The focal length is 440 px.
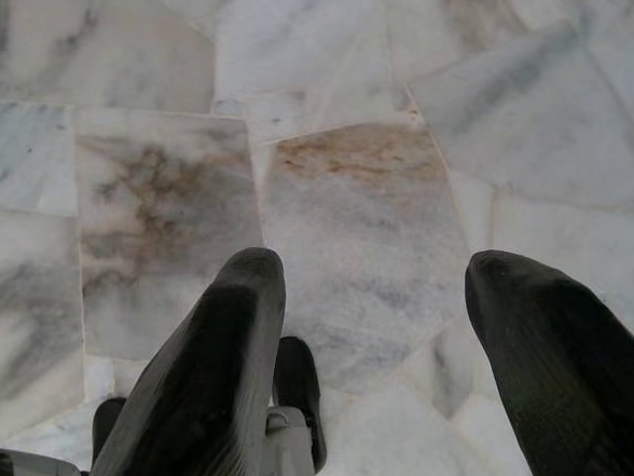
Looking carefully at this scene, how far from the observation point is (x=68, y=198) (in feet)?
2.468

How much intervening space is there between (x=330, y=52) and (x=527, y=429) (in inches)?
31.35

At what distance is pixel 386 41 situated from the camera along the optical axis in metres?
0.781

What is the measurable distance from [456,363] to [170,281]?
0.467m

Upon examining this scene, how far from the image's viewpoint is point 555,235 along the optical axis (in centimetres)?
69.1

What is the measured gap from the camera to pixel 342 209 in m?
0.716

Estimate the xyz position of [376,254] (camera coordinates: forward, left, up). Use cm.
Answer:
(69.7, -9.5, -2.6)

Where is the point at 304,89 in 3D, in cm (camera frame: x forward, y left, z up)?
(76.8, 2.2, 26.3)

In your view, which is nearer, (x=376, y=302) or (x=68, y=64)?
(x=376, y=302)

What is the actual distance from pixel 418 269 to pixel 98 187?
0.562 m

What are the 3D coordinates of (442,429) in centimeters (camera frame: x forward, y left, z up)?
(64.1, -18.5, -28.1)

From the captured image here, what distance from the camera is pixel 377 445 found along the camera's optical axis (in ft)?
2.110

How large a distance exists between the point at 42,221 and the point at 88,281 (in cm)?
14.2

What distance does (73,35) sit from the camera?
83.8cm

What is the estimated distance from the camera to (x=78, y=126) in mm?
783

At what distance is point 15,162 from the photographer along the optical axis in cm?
77.6

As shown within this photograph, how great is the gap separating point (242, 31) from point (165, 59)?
5.98 inches

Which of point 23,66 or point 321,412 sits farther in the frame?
point 23,66

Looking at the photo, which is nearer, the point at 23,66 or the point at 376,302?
the point at 376,302

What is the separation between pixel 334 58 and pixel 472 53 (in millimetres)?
245

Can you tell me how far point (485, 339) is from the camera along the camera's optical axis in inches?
3.64
